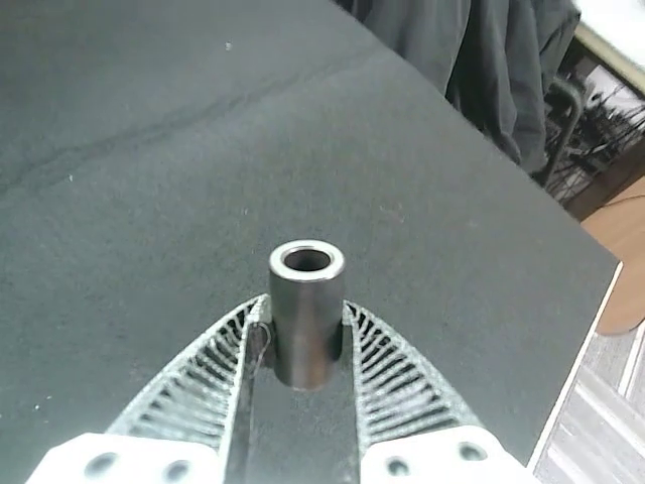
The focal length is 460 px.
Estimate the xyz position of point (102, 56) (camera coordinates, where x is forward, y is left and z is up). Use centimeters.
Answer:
(31.3, 14.7, 12.2)

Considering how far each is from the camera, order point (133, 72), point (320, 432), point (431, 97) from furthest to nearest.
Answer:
point (431, 97) → point (133, 72) → point (320, 432)

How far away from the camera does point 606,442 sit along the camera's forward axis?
1.168m

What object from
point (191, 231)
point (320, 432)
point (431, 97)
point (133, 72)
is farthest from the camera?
point (431, 97)

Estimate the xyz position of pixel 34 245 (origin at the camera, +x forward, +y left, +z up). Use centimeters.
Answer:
(22.8, 14.1, -0.5)

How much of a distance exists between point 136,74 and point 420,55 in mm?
342

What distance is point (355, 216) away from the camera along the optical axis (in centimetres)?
32.0

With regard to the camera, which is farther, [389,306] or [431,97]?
[431,97]

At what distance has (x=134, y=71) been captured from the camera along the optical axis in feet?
1.041

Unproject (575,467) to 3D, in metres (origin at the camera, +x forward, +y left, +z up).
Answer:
(1.094, -0.618, -0.554)

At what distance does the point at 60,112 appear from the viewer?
10.89 inches

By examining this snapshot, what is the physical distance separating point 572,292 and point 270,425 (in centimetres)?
26.4

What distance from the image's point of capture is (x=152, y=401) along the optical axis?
3.52 inches

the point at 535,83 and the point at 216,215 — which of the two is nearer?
the point at 216,215

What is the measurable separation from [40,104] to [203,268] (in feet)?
0.463

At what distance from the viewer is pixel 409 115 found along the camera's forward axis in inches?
16.30

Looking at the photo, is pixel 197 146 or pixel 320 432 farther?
pixel 197 146

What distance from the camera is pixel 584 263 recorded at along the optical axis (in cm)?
38.4

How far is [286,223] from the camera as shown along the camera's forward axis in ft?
0.967

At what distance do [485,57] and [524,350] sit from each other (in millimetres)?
522

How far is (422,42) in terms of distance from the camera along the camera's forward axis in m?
0.530

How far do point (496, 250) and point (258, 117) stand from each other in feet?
0.681
